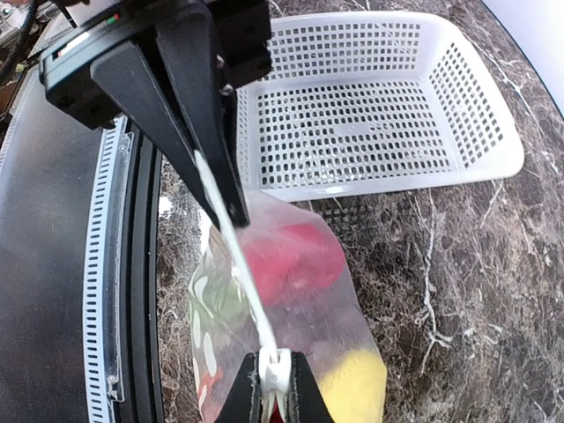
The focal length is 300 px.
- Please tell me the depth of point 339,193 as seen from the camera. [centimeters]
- About 25.8cm.
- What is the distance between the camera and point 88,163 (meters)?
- Point 88,163 sits about 0.441m away.
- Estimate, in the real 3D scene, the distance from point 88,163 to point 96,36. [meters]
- It's about 0.432m.
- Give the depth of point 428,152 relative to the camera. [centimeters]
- 36.3cm or so.
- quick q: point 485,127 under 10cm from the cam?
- no
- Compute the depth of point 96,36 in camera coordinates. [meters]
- About 0.086m from the camera.
